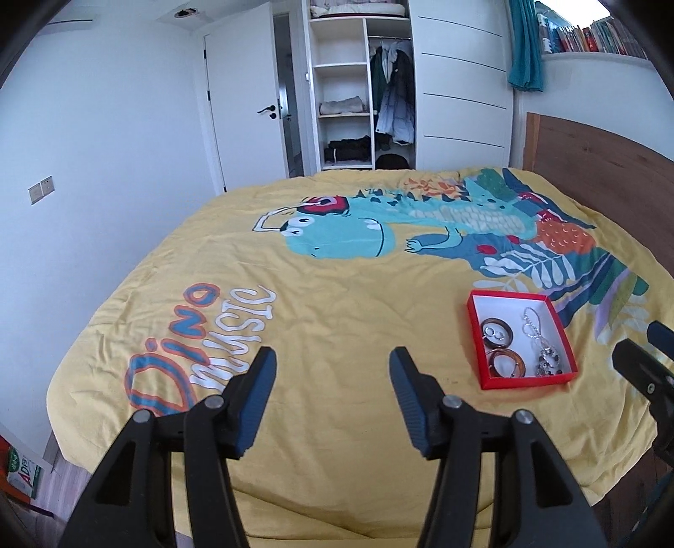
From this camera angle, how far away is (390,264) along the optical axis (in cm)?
61.4

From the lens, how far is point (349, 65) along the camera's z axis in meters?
1.240

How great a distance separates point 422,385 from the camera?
0.301 ft

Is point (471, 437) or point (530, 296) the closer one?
point (471, 437)

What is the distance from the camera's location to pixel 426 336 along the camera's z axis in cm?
44.1

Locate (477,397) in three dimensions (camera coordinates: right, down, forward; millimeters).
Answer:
(223, 174, 328)

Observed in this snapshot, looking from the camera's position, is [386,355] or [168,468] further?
[386,355]

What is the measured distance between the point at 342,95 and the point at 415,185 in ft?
4.027

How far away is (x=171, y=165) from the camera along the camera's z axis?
1599 millimetres

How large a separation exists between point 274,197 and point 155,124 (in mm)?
1327

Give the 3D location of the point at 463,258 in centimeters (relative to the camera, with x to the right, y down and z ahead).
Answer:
(33.7, -6.7, 61.0)

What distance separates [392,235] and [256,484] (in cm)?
68.9

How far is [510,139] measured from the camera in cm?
131.2

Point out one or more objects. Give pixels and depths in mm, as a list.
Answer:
- bed (337, 303): 528 mm
- red box (520, 337): 402 mm

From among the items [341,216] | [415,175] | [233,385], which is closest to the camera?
[233,385]

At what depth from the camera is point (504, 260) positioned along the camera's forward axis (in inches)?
22.74

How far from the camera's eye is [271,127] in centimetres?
169.0

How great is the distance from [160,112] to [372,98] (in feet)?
5.188
